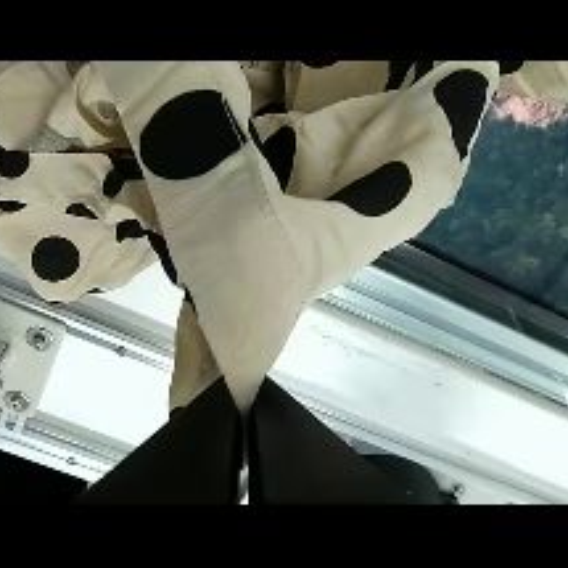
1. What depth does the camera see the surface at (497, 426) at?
approx. 18.6 in
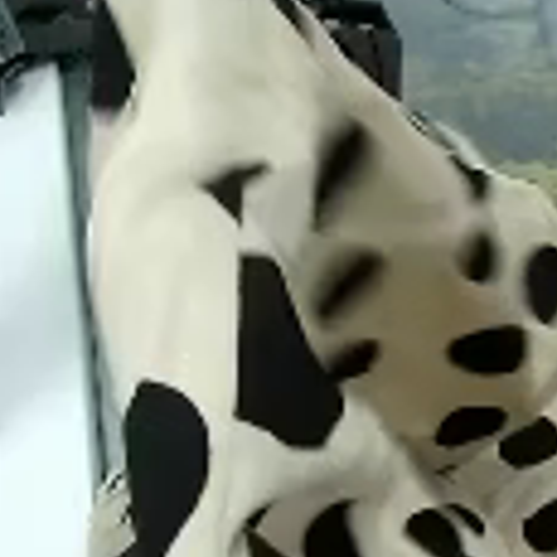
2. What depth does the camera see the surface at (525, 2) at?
approx. 32.0 in
